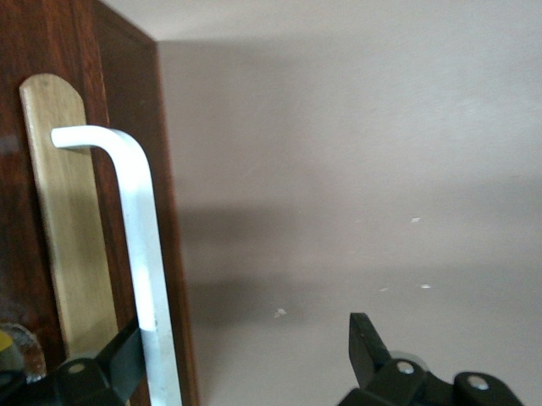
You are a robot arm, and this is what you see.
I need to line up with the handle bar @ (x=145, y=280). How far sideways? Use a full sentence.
The sideways correction needed to align the end effector with the handle bar @ (x=145, y=280) is 4.0 cm to the left.

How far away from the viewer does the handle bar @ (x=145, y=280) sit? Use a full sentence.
The camera is separated from the handle bar @ (x=145, y=280) by 12.7 cm.

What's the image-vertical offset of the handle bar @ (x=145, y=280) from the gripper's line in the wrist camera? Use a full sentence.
Viewed through the wrist-mounted camera, the handle bar @ (x=145, y=280) is displaced vertically from the gripper's boresight by 3.7 cm up.

